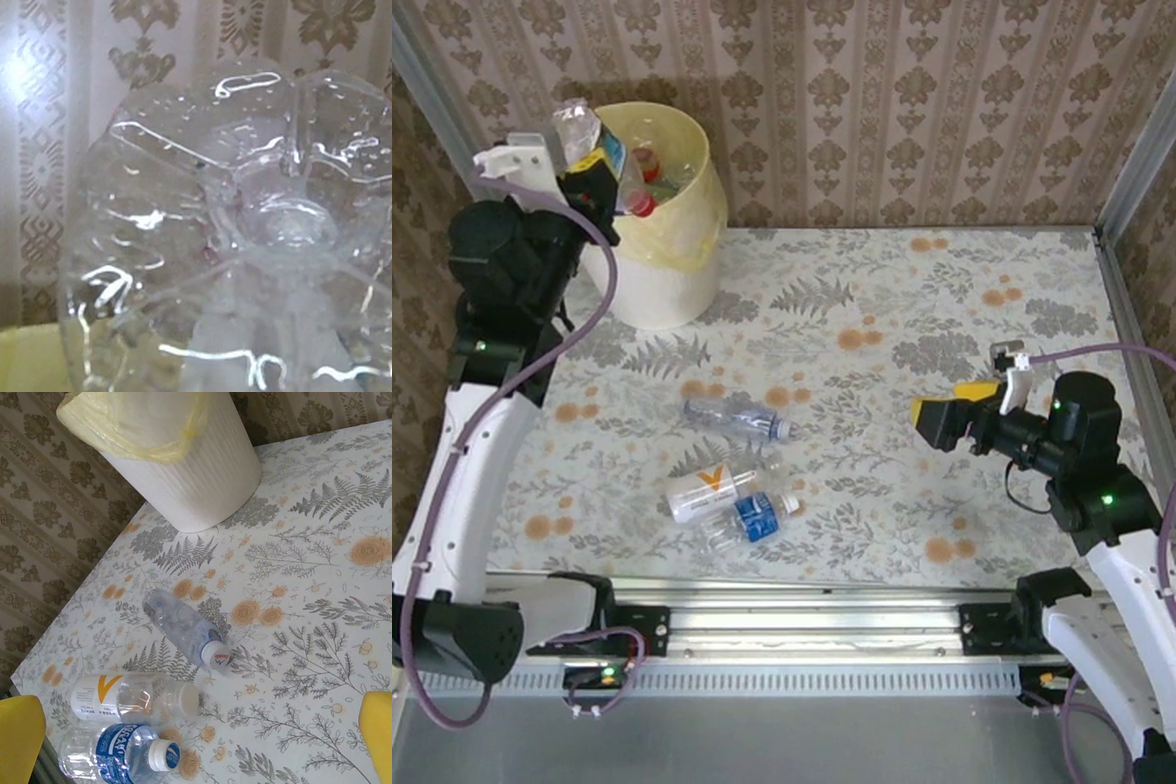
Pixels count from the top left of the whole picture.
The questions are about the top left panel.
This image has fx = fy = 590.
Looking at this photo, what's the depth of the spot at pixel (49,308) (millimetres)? 511 millimetres
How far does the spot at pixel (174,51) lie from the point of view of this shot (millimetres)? 452 millimetres
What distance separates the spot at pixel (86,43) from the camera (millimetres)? 445 millimetres
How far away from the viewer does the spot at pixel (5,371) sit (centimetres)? 46.2 centimetres
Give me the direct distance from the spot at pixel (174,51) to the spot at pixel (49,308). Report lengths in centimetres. 23.5 centimetres
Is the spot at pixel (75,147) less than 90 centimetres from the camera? Yes
